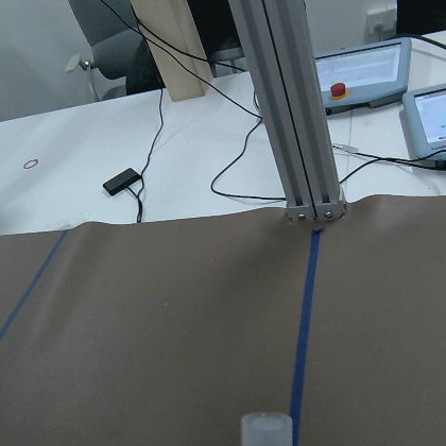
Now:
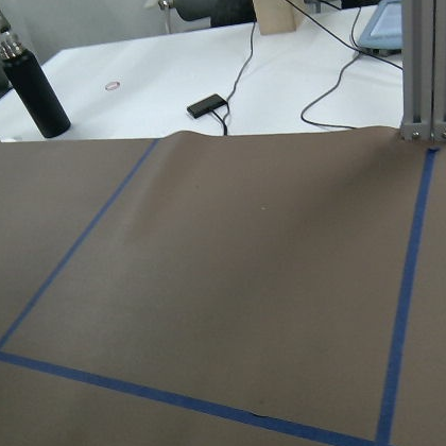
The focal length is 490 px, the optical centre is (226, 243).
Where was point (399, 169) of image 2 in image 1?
[289, 252]
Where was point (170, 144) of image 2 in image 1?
[77, 237]
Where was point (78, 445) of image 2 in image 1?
out of view
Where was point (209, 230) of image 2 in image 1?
[115, 332]
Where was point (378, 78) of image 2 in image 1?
hidden
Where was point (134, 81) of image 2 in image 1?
[51, 157]
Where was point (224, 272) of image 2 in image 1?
[129, 378]
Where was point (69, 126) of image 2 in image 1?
out of view
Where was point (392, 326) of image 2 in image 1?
[283, 425]
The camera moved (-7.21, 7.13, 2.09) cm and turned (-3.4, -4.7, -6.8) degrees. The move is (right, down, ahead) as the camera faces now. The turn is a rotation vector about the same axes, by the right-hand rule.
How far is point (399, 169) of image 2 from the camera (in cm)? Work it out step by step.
Same point in image 1: (289, 252)
Lens distortion: small
Corrected for the turn = (289, 252) rotated by (3.4, 4.7, 6.8) degrees = (331, 233)
Parallax in x = 331 − 399 = -68 px
Pixels from centre = 331 − 226 = 105 px
Depth = (focal length × move right − pixels from centre × move ahead) ÷ parallax = (490 × (-7.21) − 105 × 2.09) ÷ (-68) = (-3532.9 − 219.45) ÷ (-68) = -3752.35 ÷ (-68) = 55.2 cm
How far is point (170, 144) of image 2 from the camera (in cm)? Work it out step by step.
Same point in image 1: (77, 237)
Lens distortion: small
Corrected for the turn = (77, 237) rotated by (3.4, 4.7, 6.8) degrees = (123, 193)
Parallax in y = 193 − 144 = 49 px
Pixels from centre = 193 − 243 = -50 px
Depth = (focal length × move down − pixels from centre × move ahead) ÷ parallax = (490 × 7.13 − (-50) × 2.09) ÷ 49 = (3493.7 − (-104.5)) ÷ 49 = 3598.2 ÷ 49 = 73.4 cm
